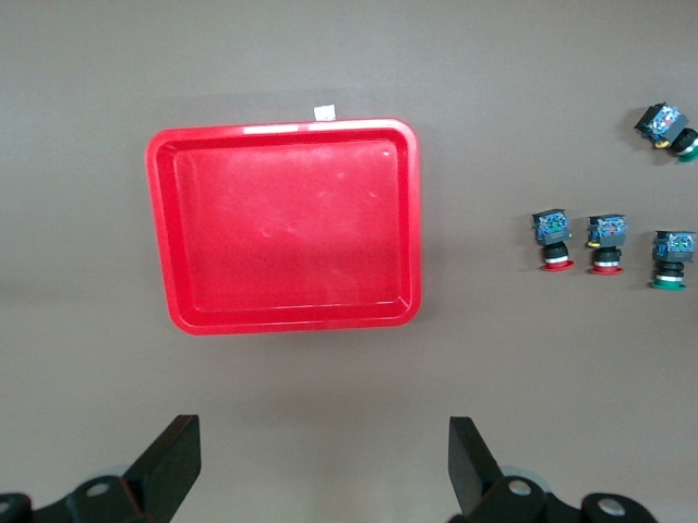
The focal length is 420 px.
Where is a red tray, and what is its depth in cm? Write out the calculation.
Location: (284, 218)
Edge pixels: (156, 233), (420, 220)
Apparent size = √((420 − 156)² + (233 − 220)²) = 264 px
Physical size ≈ 32.9 cm
Depth = focal length × physical size / apparent size = 420 × 32.9 / 264 = 52.3 cm
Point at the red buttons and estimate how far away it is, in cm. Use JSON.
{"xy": [554, 236], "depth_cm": 53.5}
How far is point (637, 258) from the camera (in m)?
0.57
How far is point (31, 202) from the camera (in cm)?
54.3
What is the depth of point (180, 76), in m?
0.51
